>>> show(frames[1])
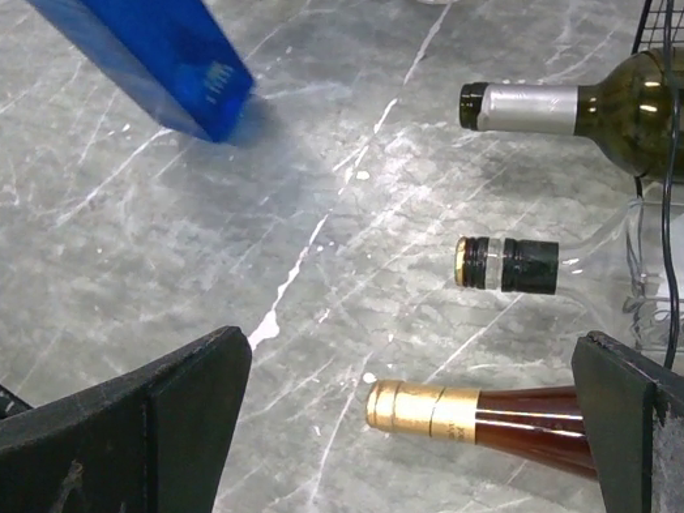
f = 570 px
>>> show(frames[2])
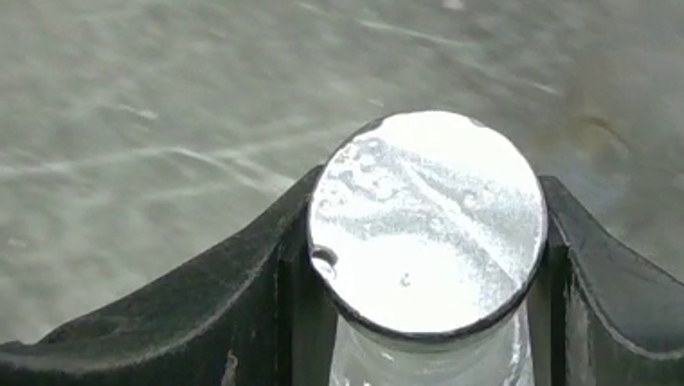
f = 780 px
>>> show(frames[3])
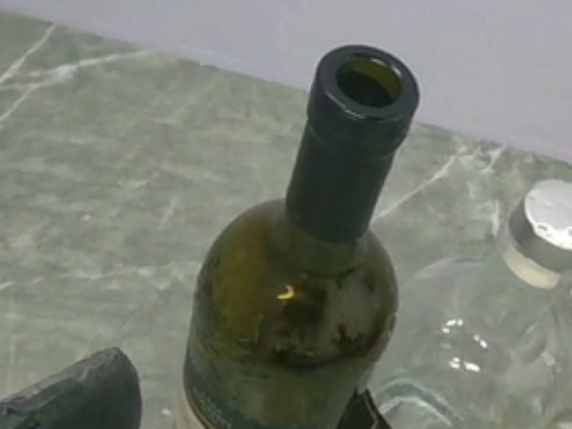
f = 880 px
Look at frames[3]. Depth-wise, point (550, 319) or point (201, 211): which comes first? Point (550, 319).
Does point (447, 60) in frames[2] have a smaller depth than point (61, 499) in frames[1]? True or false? False.
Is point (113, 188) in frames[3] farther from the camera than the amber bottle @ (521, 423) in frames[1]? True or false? True.
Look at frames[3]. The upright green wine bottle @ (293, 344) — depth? ~30.7 cm.
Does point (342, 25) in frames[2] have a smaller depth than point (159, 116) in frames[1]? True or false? False.
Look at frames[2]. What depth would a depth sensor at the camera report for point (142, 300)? ~9.3 cm.
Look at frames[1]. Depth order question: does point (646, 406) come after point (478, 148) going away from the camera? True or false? False.
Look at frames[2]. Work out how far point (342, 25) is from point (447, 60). ~7.6 cm.
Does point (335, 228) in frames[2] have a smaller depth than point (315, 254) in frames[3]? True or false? True.
